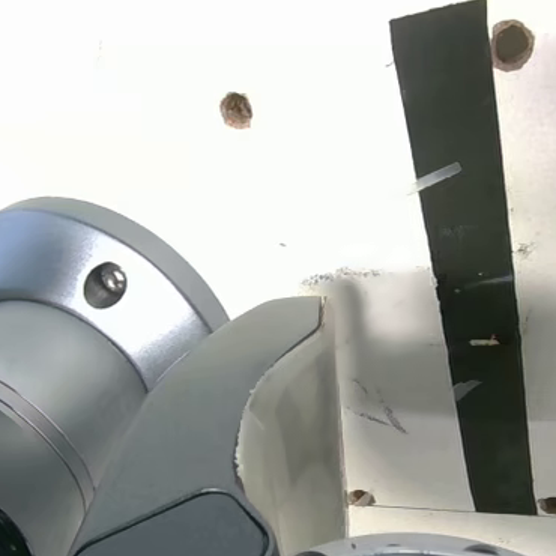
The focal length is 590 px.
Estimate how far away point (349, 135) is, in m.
0.140
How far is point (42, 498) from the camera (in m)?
0.138
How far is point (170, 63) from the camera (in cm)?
14.2
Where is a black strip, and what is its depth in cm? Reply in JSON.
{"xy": [442, 48], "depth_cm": 12.4}
